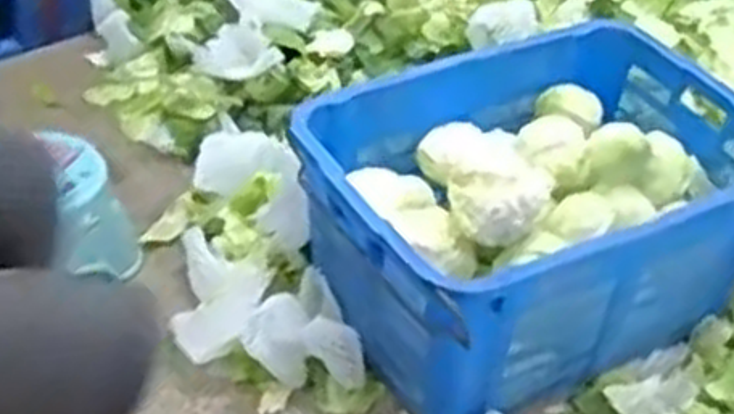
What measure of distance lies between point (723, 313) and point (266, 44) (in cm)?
97.4

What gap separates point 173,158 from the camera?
6.965 ft

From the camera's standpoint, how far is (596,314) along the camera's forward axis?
168.0cm

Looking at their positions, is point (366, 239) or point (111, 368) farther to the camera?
point (366, 239)

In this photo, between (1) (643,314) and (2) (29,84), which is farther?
(2) (29,84)

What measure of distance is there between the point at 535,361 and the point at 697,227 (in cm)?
30.2

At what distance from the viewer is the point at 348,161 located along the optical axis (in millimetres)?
1857

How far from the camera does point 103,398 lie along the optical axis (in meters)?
0.15

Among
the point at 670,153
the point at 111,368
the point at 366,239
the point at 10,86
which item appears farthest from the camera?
the point at 10,86

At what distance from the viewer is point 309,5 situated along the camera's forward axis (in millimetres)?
2382

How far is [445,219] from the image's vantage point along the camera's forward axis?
5.593 feet

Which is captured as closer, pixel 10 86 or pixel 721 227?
pixel 721 227

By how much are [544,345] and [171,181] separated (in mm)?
803

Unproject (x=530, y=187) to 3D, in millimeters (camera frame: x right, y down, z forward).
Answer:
(243, -29, 1714)

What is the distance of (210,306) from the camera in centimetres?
177.7

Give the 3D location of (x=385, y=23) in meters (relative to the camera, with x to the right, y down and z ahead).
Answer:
(0.037, -0.370, 2.317)

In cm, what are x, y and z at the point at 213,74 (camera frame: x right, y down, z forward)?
(-30.1, -25.8, 224.9)

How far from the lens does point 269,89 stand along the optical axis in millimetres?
2201

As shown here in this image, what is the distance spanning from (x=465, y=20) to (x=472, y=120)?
1.379ft

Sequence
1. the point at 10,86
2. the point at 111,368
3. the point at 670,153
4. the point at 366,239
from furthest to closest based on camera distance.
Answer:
the point at 10,86 > the point at 670,153 > the point at 366,239 > the point at 111,368

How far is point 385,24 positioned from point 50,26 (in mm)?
694

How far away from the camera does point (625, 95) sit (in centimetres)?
196.5

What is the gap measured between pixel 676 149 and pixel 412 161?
1.398 feet
